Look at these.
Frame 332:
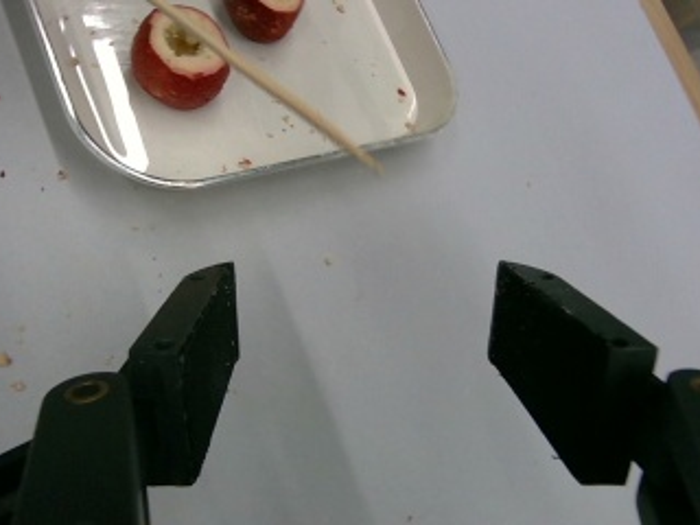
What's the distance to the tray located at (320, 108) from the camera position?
18.6 centimetres

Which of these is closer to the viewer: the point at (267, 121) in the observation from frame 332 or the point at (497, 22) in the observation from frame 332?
the point at (267, 121) in the observation from frame 332

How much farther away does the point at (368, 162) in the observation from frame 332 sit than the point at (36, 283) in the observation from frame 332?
6.7 centimetres

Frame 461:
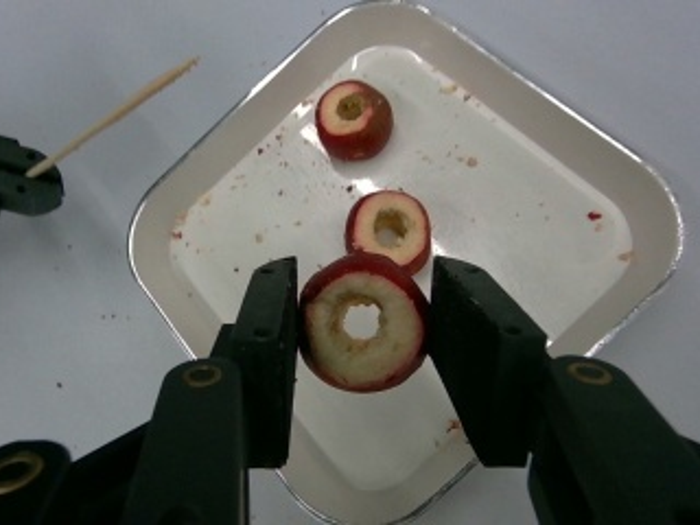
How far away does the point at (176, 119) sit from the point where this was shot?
21.4 centimetres

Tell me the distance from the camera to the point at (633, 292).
14.6 centimetres

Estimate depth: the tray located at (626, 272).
15.7 centimetres

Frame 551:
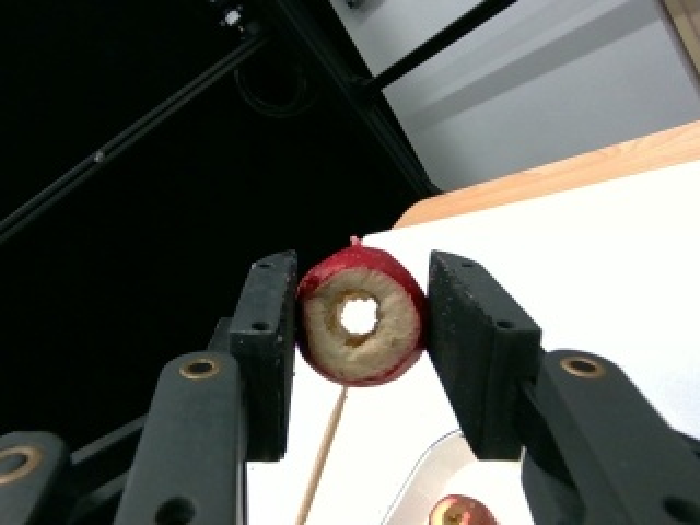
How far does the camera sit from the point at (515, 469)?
23.5 centimetres

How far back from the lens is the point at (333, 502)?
30.1 centimetres

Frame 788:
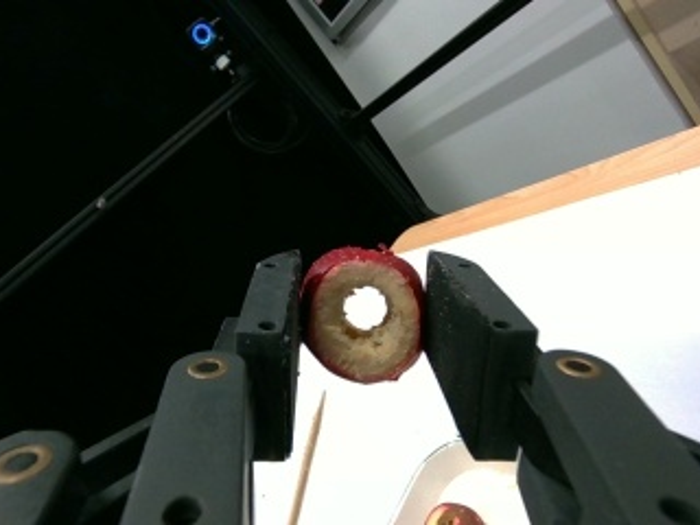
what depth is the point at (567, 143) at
171.9 centimetres

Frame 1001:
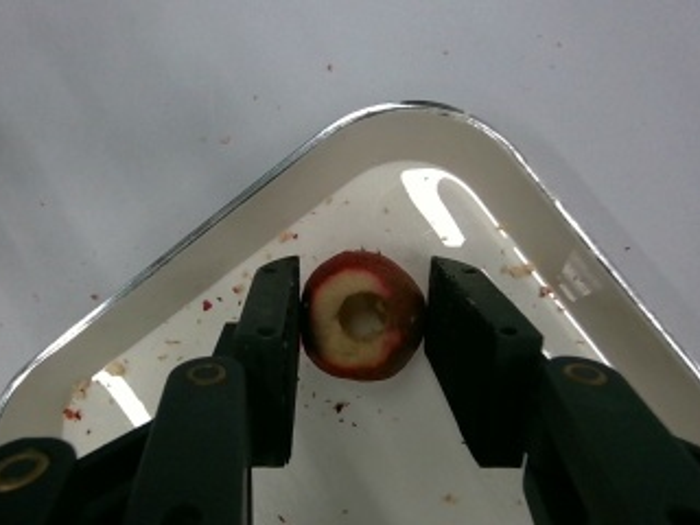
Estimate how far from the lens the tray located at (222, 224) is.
11.1 centimetres

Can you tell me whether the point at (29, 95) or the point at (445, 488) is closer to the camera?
the point at (445, 488)

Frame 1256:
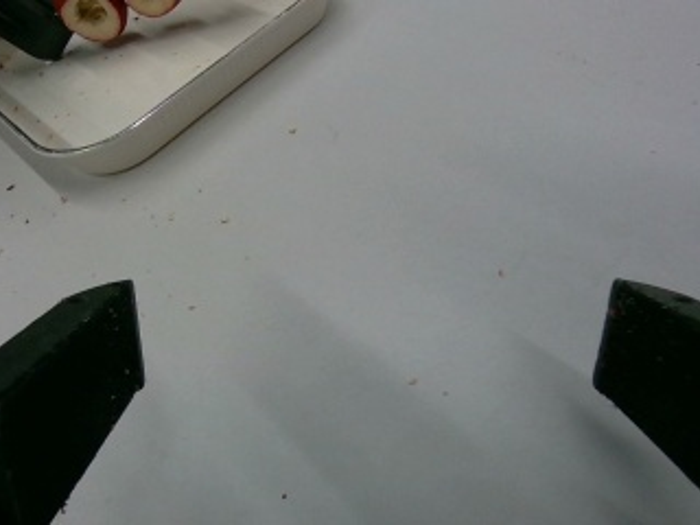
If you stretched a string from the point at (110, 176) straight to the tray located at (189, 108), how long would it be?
4.0 centimetres

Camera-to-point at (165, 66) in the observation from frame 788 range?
147.6 centimetres

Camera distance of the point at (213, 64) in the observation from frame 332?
14.7 centimetres

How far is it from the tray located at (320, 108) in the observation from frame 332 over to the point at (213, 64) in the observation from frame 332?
5.1 centimetres

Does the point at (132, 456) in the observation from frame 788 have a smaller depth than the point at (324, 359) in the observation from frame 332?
yes

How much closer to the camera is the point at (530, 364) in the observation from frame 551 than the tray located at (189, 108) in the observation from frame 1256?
10.0 centimetres

